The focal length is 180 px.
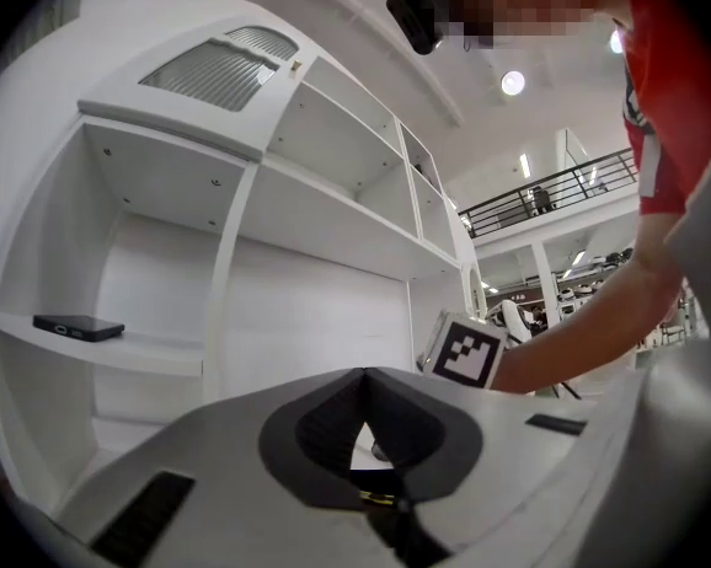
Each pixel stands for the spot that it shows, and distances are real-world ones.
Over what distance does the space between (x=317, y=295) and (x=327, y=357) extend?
6.40 inches

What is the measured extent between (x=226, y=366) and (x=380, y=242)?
1.360ft

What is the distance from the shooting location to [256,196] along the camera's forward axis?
247 millimetres

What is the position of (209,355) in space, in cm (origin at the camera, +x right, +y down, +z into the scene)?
(-13.5, 6.8, 13.9)

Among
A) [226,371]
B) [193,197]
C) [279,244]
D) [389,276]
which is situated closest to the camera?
[193,197]

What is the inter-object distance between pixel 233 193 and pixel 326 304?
0.34m

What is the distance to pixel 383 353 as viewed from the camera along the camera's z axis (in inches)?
23.35

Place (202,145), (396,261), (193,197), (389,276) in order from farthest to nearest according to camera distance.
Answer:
(389,276), (396,261), (193,197), (202,145)

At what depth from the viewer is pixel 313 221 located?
0.33 metres

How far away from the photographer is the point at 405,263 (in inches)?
20.39

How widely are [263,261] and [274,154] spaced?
0.34 m

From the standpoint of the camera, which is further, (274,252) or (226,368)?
(274,252)

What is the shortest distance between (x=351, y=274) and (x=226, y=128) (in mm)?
445

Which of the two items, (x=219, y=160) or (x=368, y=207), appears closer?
(x=219, y=160)

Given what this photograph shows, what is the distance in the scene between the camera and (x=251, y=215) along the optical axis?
29.3 centimetres

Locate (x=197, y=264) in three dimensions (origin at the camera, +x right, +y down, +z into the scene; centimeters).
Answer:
(-29.3, -3.5, 27.9)

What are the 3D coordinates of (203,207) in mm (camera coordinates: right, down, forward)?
(-238, -121, 228)

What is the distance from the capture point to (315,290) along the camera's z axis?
0.46 meters

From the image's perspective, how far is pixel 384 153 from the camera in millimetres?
481

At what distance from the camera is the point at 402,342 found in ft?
2.21

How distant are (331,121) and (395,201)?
0.28m

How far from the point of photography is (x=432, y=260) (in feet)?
1.64
